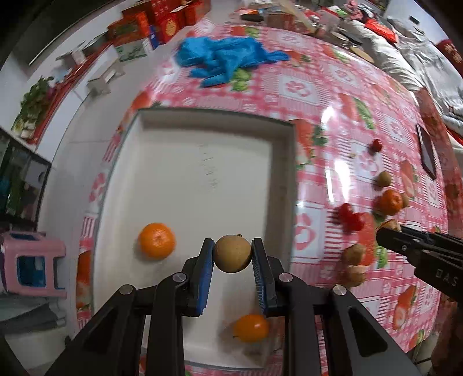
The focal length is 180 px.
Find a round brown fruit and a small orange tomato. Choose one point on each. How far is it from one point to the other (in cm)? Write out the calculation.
Round brown fruit: pixel (232, 254), depth ≈ 10.5 cm
Small orange tomato: pixel (251, 327), depth ≈ 14.2 cm
Difference across the image ≈ 9.6 cm
Depth difference = 14.2 − 10.5 = 3.7 cm
Total distance = √(difference across the image² + depth difference²) = √(9.6² + 3.7²) = 10.3 cm
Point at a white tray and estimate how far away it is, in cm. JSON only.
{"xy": [202, 162], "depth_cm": 21.4}
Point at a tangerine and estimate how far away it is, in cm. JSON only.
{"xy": [157, 241], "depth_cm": 15.8}
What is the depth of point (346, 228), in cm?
19.9
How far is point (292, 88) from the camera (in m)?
0.26
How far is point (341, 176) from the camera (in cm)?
21.9
